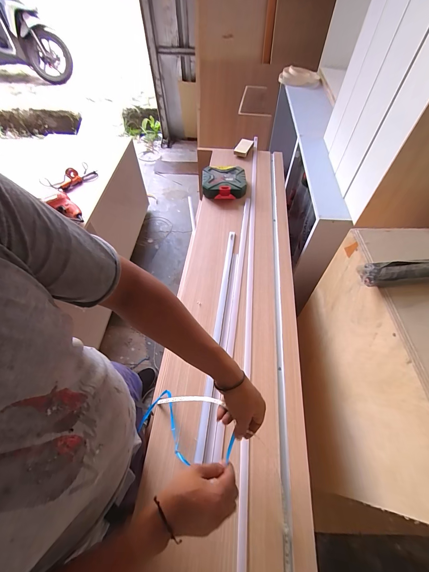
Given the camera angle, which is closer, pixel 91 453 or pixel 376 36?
pixel 91 453

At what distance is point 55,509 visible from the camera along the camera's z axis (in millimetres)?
220

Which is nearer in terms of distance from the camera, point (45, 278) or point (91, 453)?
point (45, 278)

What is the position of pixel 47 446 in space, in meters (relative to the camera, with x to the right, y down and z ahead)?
(-0.154, 0.148, 0.228)

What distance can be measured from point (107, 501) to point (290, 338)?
0.500 m

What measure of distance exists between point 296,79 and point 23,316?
1.725 meters

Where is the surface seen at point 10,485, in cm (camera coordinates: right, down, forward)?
(-15.4, 15.0, 18.6)

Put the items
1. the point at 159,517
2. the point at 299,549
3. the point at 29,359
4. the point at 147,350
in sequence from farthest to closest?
the point at 147,350 → the point at 299,549 → the point at 159,517 → the point at 29,359

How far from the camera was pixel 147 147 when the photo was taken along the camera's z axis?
7.768ft

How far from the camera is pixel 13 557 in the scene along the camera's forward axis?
6.99 inches

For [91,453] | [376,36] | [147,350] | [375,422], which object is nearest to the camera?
[91,453]

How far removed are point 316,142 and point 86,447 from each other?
1.212m

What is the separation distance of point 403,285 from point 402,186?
362mm

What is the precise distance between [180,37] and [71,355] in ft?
7.665

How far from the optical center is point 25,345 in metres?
0.194

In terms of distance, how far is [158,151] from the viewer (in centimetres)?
232.9

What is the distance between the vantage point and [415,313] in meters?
0.454

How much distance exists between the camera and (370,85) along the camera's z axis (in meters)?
0.730

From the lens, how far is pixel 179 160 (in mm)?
2249

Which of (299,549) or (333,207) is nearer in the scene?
(299,549)

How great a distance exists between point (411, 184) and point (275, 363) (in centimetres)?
59.7

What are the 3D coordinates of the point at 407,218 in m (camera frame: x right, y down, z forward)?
(0.591, -0.206, 0.754)

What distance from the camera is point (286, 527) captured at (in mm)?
431
